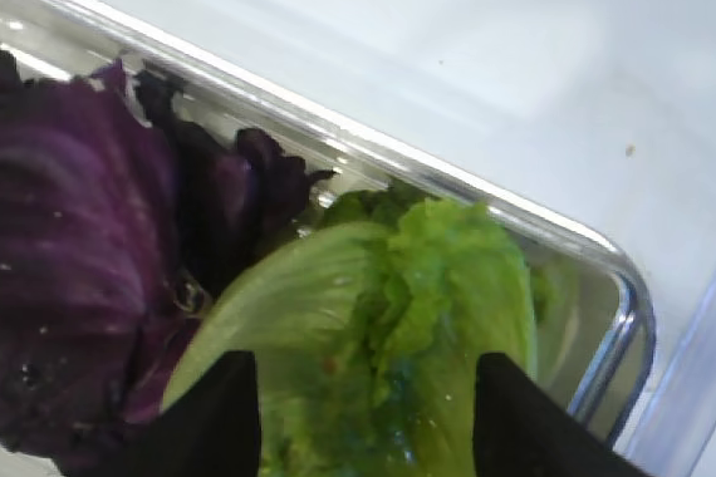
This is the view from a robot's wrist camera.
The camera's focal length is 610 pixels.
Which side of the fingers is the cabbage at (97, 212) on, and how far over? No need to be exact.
6 centimeters to the left
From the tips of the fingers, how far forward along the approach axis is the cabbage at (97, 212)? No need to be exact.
~3 centimeters
